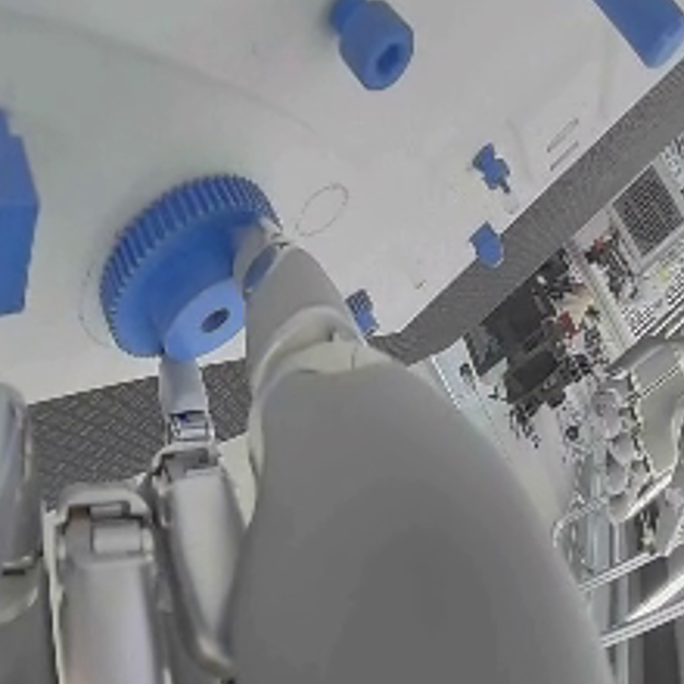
Query: What's the depth of the toothed blue gear at 181,275 in this frame? Answer in millimetres.
Result: approx. 117mm
Query: Which one is closer to the lens, pixel 561,38 or pixel 116,82, in this image?
Result: pixel 116,82
Query: Is pixel 79,178 less than 30mm from the camera? (yes/no)
Result: no
Query: what depth is pixel 113,433 at
Answer in millimetres.
Result: approx. 196mm
Query: Tell me the distance from the viewpoint to pixel 337,144. Answer in millimetres.
Result: approx. 140mm
Query: At what distance from the camera does pixel 153,306 appear? Answer in millimetres.
Result: approx. 118mm
